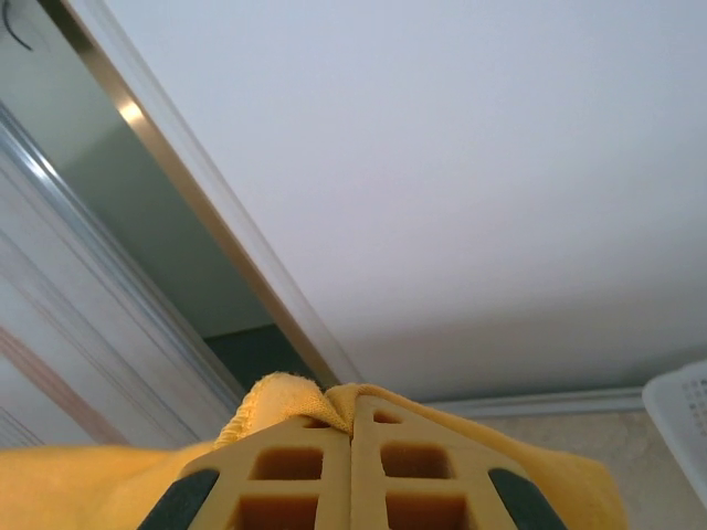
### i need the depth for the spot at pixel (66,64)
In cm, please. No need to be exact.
238 cm

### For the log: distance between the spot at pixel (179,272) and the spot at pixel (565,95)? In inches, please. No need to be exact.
119 in

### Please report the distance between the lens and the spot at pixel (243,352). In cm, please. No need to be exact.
325 cm

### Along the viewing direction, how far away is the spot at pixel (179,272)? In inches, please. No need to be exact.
123 in

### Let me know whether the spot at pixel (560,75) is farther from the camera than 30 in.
No

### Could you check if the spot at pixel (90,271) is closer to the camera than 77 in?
Yes

